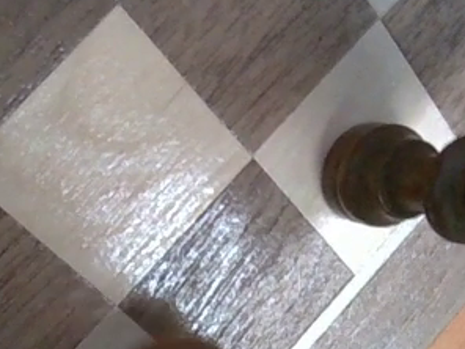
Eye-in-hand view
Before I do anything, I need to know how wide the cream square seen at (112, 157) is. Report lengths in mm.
~30 millimeters.
